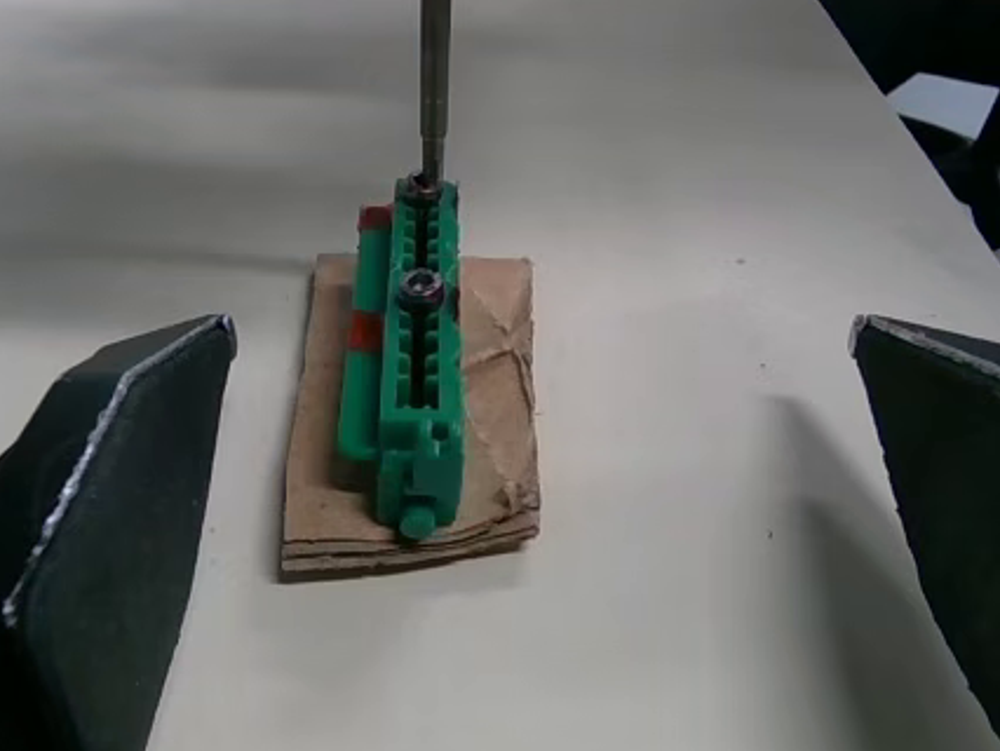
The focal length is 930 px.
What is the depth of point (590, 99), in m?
0.175
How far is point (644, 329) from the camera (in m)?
0.128
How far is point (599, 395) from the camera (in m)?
0.119
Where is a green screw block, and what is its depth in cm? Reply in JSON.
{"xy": [404, 383], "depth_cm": 9.5}
